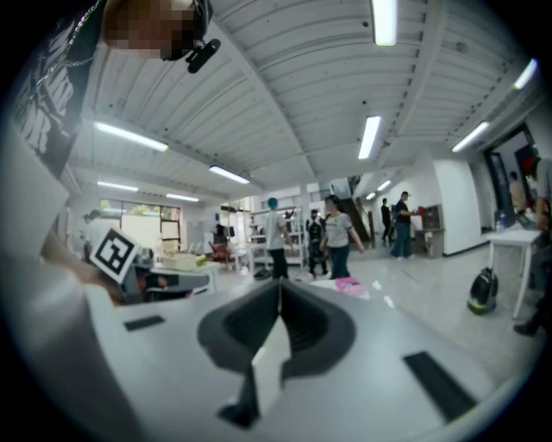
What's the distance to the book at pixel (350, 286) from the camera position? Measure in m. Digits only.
0.77
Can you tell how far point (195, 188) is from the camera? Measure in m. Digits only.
4.09
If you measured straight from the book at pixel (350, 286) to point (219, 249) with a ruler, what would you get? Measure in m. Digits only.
3.78
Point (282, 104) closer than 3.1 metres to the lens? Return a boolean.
true
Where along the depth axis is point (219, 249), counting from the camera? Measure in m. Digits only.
3.68
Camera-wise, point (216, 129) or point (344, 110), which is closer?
point (344, 110)
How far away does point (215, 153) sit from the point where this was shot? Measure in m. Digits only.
2.48
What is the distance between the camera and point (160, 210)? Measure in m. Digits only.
4.40
